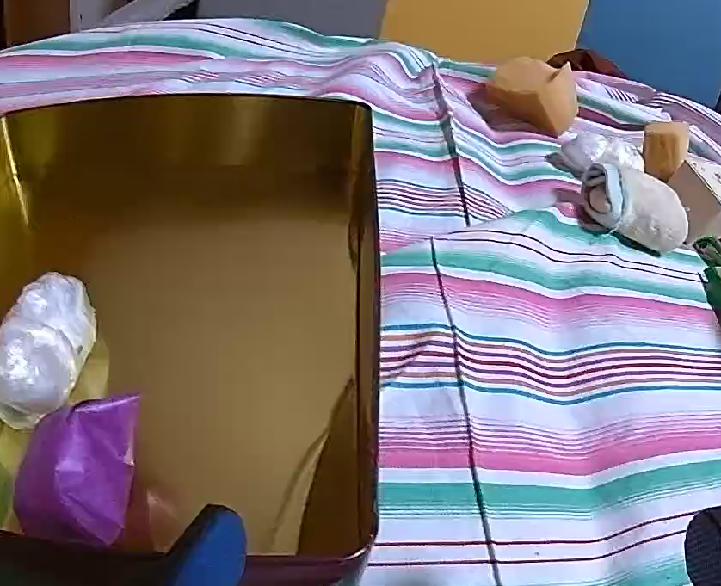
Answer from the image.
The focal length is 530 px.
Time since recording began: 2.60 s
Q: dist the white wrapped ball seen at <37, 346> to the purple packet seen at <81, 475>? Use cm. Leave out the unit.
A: 6.1
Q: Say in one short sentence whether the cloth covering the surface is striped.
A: Yes, the cloth is striped.
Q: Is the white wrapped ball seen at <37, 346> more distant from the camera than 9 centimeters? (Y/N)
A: Y
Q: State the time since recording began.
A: 2.60 s
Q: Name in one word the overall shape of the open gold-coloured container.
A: Rectangular
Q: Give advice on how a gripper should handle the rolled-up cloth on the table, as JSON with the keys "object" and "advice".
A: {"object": "rolled-up cloth", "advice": "Grip it gently across the middle of the roll so that it does not unroll."}
